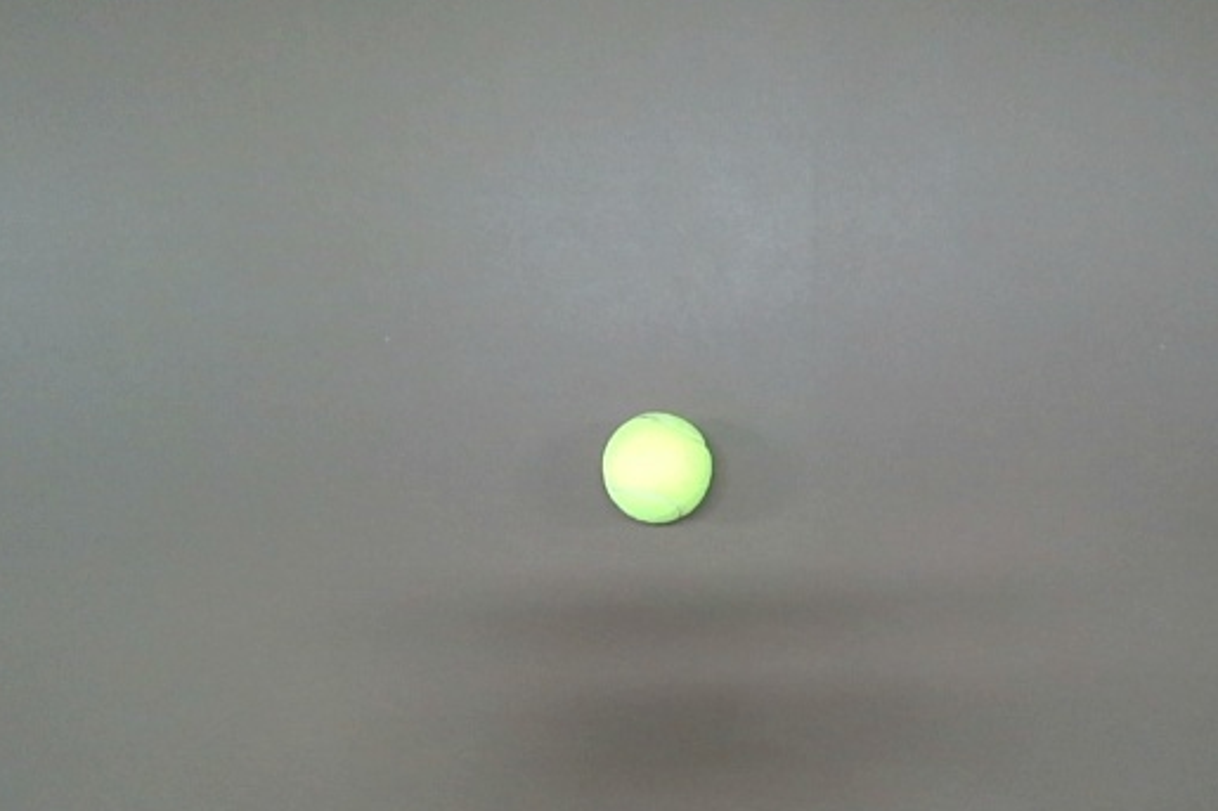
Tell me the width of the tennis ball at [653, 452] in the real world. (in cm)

6.3 cm

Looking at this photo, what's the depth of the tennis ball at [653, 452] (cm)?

53.8 cm

